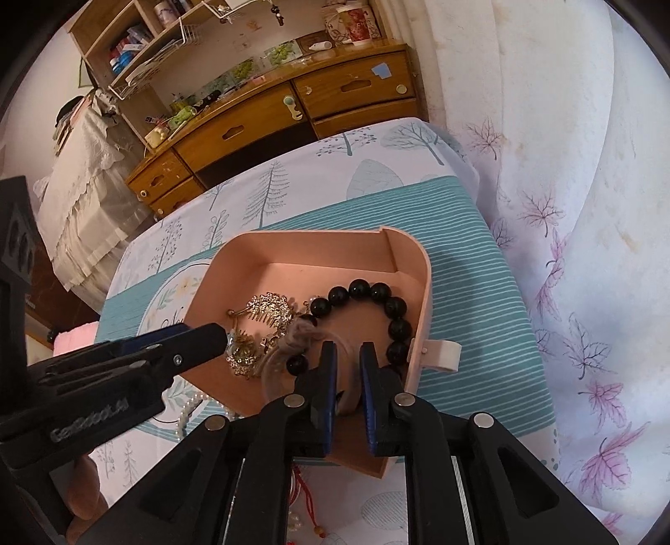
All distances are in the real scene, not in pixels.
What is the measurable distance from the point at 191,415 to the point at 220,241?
207 millimetres

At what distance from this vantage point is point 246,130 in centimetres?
68.4

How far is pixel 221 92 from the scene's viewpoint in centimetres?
87.7

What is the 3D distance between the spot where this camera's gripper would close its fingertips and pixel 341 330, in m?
0.05

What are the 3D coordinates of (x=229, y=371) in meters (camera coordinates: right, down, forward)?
(-0.095, 0.068, 0.187)

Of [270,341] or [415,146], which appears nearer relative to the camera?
[270,341]

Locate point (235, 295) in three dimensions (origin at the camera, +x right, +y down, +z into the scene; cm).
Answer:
(-10.2, 0.7, 22.2)

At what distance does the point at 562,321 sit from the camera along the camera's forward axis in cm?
22.8

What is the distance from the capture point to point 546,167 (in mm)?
237

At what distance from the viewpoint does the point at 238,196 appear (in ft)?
1.10

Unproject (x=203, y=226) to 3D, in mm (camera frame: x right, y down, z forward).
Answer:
(-212, -92, 332)

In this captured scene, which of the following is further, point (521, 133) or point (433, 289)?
point (521, 133)

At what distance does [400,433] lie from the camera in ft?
0.22

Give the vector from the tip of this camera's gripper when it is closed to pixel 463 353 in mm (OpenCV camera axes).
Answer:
(74, 5, 20)

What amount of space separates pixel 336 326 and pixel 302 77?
743mm

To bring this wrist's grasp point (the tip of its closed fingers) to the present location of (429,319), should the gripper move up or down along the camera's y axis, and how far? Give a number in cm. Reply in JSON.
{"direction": "up", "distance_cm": 1.9}

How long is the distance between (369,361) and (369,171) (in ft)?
0.76

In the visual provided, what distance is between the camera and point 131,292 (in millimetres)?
336

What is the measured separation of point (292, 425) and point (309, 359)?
0.10m

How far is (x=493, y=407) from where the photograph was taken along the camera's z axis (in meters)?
0.13

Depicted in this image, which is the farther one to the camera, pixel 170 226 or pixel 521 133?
pixel 170 226

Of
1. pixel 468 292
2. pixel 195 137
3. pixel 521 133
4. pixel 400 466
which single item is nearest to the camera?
pixel 400 466

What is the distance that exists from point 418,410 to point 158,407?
86 mm

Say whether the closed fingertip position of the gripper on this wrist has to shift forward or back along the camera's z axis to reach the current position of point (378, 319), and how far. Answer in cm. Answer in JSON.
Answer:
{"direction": "forward", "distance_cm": 4.7}

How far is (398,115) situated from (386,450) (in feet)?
2.80

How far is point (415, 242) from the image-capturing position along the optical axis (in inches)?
5.54

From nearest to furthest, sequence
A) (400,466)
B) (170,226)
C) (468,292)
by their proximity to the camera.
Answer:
(400,466) < (468,292) < (170,226)
